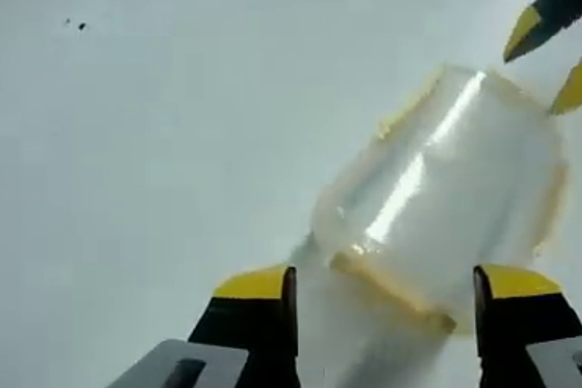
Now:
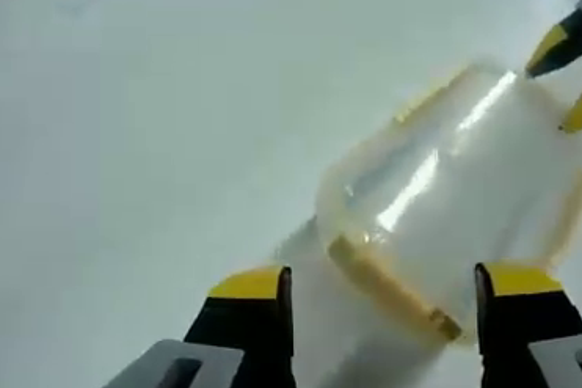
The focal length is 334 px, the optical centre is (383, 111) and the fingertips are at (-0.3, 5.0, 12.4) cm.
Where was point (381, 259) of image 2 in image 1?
[377, 268]
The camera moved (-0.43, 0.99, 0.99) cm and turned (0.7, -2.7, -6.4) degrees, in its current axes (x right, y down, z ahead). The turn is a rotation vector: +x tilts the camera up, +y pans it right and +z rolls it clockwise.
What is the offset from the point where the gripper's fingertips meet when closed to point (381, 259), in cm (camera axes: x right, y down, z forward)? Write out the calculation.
Same point in image 1: (377, 268)
Lens distortion: too large to triangulate
Depth ≈ 12.9 cm
Right of the camera ≈ -0.1 cm
Down from the camera ≈ 6.1 cm
Offset = (right, down, depth) - fingertips = (-0.1, 6.1, 12.9) - (-0.3, 5.0, 12.4) = (0.2, 1.1, 0.5) cm
Would the fingertips close on that exact spot? maybe
